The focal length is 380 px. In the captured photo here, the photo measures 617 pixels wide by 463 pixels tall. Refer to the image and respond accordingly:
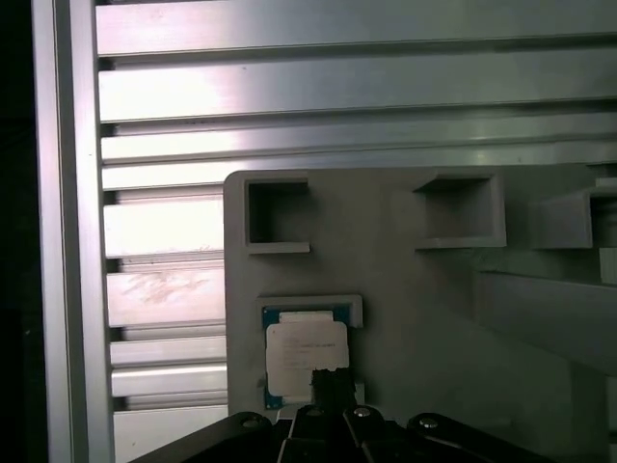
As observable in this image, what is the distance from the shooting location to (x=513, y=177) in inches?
8.74

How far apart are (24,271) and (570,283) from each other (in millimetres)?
1253

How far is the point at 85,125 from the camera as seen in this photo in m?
0.22

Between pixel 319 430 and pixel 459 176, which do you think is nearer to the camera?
pixel 319 430

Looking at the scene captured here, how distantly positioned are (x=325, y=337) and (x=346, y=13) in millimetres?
189

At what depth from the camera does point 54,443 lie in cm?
21.6

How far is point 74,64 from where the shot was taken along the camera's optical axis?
22.4cm

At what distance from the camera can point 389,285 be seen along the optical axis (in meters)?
0.22

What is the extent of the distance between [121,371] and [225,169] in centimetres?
13.2

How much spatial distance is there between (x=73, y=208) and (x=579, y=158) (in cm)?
30.3

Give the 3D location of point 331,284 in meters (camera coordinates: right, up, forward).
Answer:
(0.013, -0.027, 0.217)

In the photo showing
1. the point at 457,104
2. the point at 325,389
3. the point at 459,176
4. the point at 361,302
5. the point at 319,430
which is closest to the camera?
the point at 319,430

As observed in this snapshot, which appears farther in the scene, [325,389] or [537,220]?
[537,220]

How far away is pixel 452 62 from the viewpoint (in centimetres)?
22.9

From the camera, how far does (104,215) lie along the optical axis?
0.22 m

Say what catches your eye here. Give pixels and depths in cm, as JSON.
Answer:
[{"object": "cpu", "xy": [304, 345], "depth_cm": 20.0}]

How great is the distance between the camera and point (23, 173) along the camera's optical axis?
1.04 meters

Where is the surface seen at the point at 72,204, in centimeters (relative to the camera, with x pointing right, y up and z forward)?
(-13.7, 1.9, 22.1)
